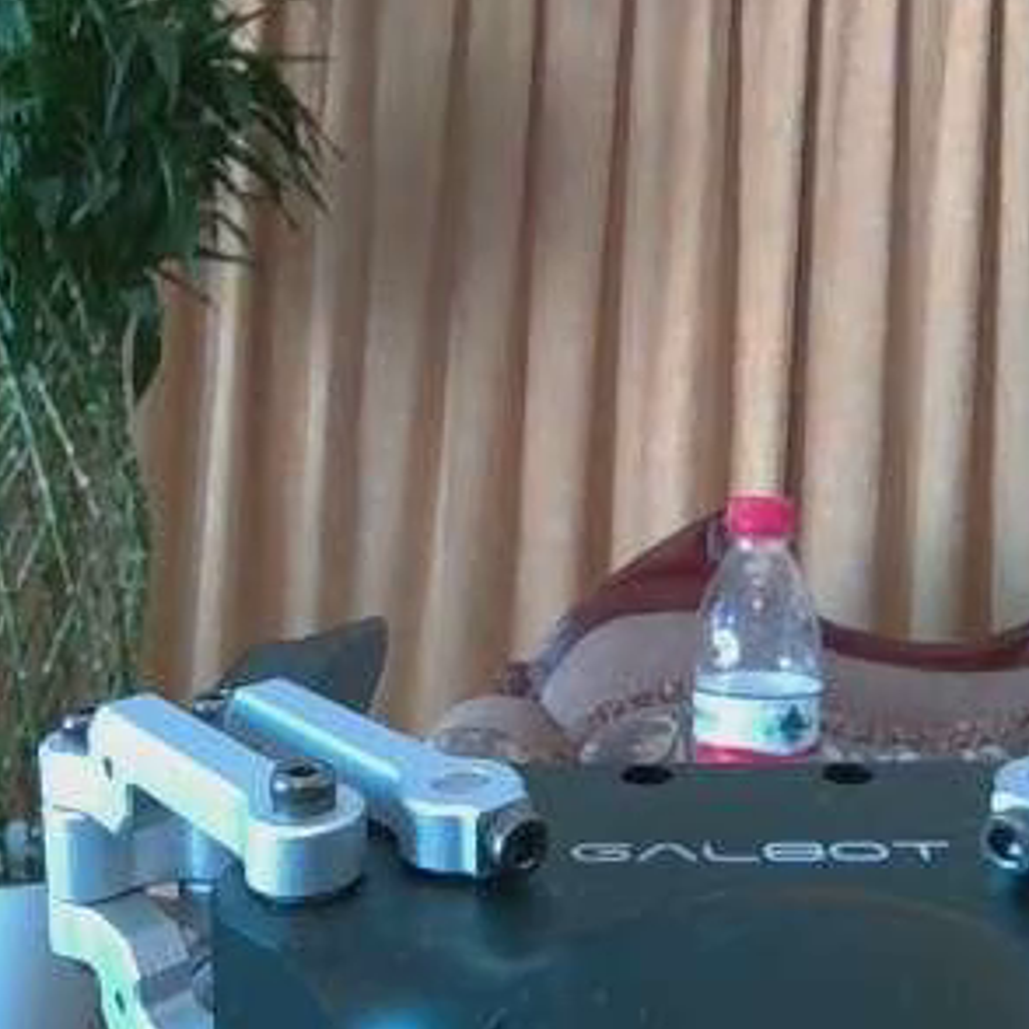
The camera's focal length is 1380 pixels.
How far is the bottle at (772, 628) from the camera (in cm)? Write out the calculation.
Real size ≈ 5.7 cm
Endpoints: (701, 628), (817, 628)
Size in the image = 817 − 701 = 116 px
Depth = focal length × real size / size in the image = 1380 × 5.7 / 116 = 67.8 cm
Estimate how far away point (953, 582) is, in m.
2.561
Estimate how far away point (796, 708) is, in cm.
64.9
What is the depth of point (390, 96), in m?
2.733
